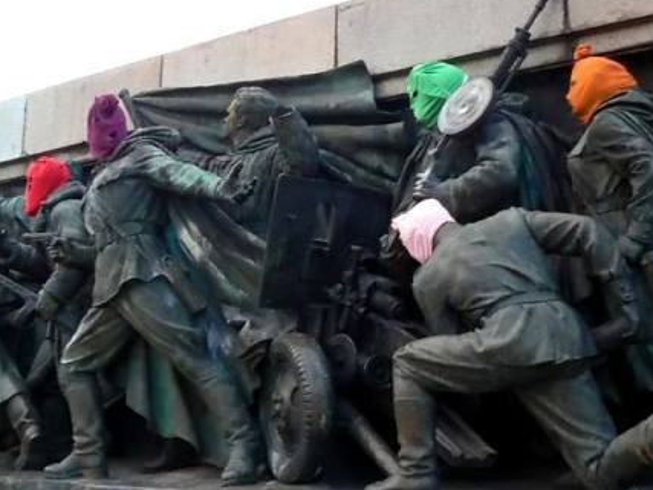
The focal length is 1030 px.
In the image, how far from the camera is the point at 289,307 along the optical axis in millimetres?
5436

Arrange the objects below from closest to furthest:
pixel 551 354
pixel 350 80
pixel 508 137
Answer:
pixel 551 354
pixel 508 137
pixel 350 80

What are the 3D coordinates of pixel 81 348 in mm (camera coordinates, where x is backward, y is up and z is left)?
(-6036, -603, 1428)

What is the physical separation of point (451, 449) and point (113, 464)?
2.72 meters

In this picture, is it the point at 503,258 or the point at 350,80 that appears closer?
the point at 503,258

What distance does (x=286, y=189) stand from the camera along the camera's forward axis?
5.27 metres

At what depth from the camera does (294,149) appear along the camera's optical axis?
5.28m

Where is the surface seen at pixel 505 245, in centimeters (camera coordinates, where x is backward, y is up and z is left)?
(-443, 0, -77)

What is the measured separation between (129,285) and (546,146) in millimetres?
2426

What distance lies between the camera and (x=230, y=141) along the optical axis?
21.4 ft

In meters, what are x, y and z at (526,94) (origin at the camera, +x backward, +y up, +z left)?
(-5.59, 0.82, -1.09)

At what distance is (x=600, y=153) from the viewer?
4.72 metres

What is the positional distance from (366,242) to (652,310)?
63.0 inches

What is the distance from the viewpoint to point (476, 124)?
4988 millimetres

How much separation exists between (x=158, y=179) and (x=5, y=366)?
6.61 ft

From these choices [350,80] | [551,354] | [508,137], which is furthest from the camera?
[350,80]

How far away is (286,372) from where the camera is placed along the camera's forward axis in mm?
5245

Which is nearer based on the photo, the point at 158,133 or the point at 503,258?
the point at 503,258

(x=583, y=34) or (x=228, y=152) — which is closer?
(x=583, y=34)

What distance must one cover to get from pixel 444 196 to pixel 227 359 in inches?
63.7

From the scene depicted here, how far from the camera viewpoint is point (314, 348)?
204 inches

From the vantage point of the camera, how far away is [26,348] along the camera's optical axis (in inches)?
295

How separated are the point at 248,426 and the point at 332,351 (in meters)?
0.70
